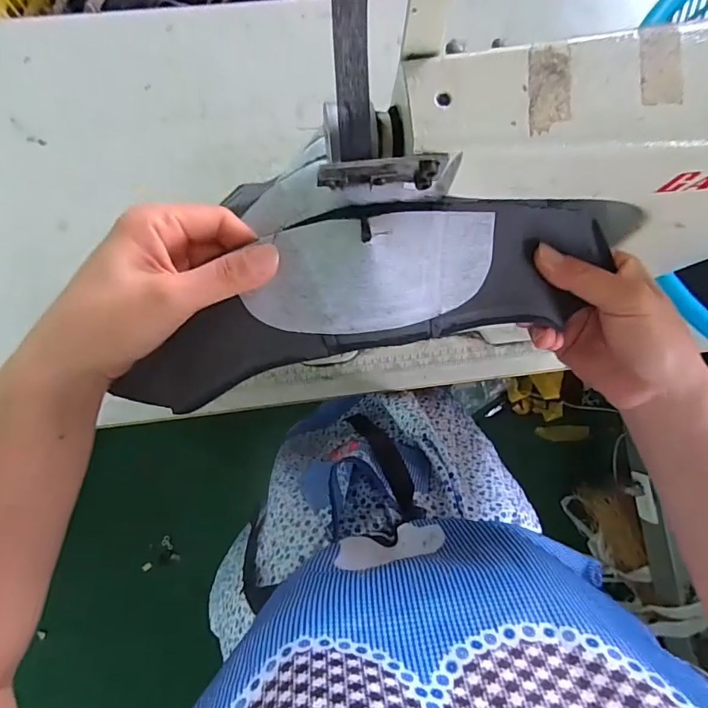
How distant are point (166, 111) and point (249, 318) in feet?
1.684

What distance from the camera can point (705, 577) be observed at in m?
0.308

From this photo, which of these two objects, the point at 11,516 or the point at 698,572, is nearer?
the point at 11,516

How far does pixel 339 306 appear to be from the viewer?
0.250m

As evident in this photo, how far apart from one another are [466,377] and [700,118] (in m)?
0.416

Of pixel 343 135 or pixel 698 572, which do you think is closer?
pixel 343 135

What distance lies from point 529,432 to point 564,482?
164 mm

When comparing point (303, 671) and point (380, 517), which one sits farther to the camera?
point (380, 517)

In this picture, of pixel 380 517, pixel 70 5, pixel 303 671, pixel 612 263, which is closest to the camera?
pixel 303 671

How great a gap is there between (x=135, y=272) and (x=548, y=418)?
126.6 centimetres

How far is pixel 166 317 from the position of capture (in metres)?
0.236

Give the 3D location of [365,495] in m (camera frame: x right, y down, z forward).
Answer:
(0.011, 0.136, 0.453)

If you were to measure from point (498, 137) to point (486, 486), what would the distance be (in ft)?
1.249

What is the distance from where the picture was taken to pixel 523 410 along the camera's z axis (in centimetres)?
132.5

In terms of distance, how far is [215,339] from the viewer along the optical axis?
0.266m

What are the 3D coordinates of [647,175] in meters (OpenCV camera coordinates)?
(0.153, -0.093, 0.245)

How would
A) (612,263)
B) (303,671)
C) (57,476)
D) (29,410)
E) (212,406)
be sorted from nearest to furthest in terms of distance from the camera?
(303,671), (29,410), (57,476), (612,263), (212,406)

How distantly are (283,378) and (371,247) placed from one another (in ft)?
1.242

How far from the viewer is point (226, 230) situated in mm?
260

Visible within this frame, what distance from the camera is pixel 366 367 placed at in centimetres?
59.8

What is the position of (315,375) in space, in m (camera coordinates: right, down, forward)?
(-0.048, 0.028, 0.593)

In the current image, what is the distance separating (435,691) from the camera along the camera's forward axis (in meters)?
0.200

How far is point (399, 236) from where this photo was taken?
24.3cm
